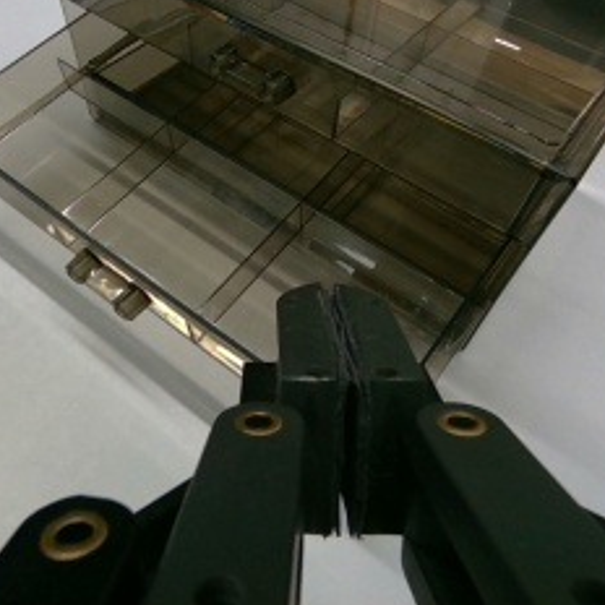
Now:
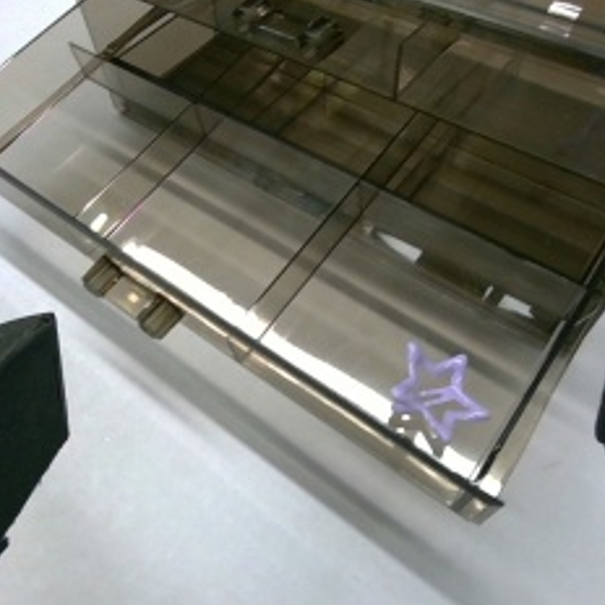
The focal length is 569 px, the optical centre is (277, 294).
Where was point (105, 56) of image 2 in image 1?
[86, 71]
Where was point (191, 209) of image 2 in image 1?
[156, 213]
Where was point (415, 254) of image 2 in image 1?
[342, 264]
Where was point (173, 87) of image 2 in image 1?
[150, 108]
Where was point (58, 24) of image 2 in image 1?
[49, 42]
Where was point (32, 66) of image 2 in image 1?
[23, 76]
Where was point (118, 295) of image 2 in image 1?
[96, 282]
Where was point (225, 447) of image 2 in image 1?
[177, 414]
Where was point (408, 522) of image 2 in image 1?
hidden
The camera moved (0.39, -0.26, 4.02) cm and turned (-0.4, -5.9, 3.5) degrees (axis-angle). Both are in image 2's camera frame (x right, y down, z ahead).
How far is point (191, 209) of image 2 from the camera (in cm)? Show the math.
Same point in image 1: (156, 213)
Lens distortion: small
Without the rotation = (156, 213) rotated by (0.4, 5.9, -3.5) degrees = (211, 216)
Shift in x = 211 - 191 = 20 px
Pixels from centre = 211 - 277 = -66 px
Depth = (focal length * move right - pixels from centre * move ahead) / shift = (569 * 0.39 - (-66) * 4.02) / 20 = (221.91 - (-265.32)) / 20 = 487.23 / 20 = 24.4 cm
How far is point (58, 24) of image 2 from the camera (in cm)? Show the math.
Same point in image 1: (49, 42)
Lens distortion: small
Without the rotation = (49, 42) rotated by (0.4, 5.9, -3.5) degrees = (100, 59)
Shift in x = 100 - 58 = 42 px
Pixels from centre = 100 - 277 = -177 px
Depth = (focal length * move right - pixels from centre * move ahead) / shift = (569 * 0.39 - (-177) * 4.02) / 42 = (221.91 - (-711.54)) / 42 = 933.45 / 42 = 22.2 cm
